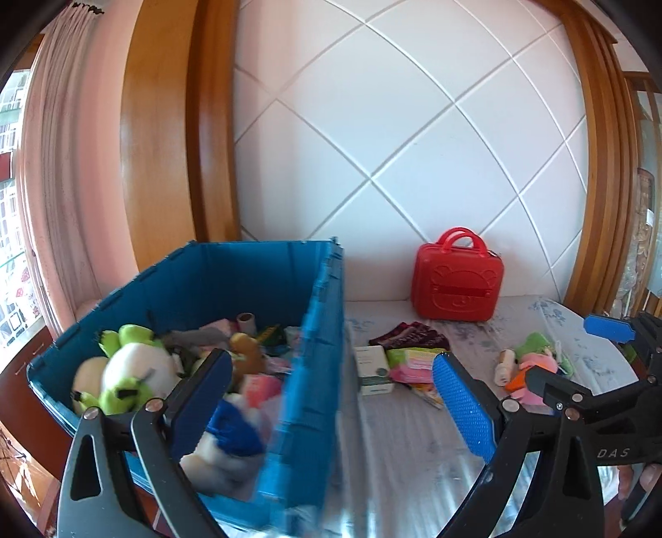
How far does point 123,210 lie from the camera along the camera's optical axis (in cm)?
78.8

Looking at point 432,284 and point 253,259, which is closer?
point 253,259

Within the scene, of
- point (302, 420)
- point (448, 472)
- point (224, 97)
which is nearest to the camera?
point (302, 420)

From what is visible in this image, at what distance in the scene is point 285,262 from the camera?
61.5cm

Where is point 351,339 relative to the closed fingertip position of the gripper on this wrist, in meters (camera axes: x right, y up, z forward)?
(0.063, -0.133, 0.582)

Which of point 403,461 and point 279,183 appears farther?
point 279,183

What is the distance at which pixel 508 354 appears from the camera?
52.8 centimetres

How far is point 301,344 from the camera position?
24.5cm

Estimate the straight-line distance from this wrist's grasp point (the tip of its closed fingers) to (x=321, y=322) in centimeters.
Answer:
16.0

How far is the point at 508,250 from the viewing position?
823 mm

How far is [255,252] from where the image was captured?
61.1cm

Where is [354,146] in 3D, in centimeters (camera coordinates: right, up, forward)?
(7.5, 40.9, 70.5)

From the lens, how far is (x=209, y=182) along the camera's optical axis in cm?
65.8

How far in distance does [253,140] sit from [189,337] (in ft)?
2.005

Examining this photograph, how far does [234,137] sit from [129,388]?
0.770m

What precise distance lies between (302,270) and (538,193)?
0.951 metres

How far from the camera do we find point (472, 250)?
70.0cm

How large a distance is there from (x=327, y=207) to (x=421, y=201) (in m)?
0.309

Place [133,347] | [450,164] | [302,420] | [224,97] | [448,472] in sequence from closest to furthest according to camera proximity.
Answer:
[302,420] → [133,347] → [448,472] → [224,97] → [450,164]

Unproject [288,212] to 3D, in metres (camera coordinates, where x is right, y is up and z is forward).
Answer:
(-0.132, 0.216, 0.799)

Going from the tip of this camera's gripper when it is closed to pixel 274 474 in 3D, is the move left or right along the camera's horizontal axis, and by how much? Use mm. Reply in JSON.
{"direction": "left", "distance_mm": 34}

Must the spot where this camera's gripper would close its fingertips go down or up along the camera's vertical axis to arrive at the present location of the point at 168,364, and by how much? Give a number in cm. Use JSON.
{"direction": "down", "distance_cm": 6.2}

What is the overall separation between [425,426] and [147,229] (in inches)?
37.02

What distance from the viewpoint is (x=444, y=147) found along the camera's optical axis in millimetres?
688

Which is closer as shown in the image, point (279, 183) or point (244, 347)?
point (244, 347)

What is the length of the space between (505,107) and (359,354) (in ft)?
3.203

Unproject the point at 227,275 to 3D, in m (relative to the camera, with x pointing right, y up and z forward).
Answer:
(-0.269, 0.011, 0.638)
